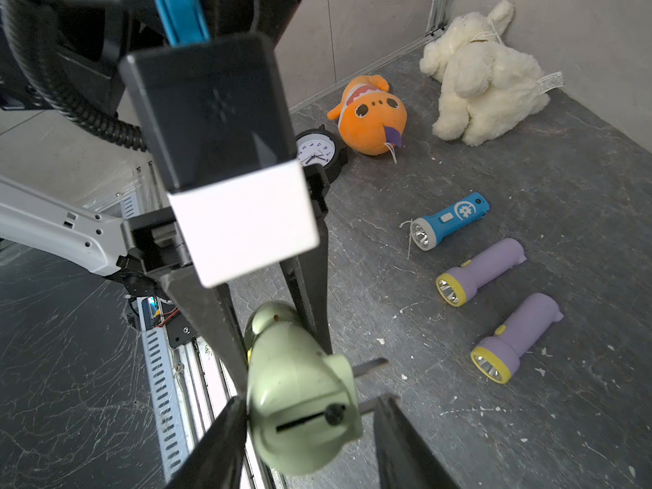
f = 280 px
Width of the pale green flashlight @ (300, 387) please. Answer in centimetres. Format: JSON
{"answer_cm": 3.9}
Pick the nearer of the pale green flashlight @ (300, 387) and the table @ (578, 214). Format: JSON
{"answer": "pale green flashlight"}
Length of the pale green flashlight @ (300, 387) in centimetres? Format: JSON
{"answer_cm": 8.2}
